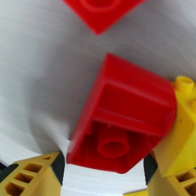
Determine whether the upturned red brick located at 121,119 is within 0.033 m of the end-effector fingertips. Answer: no
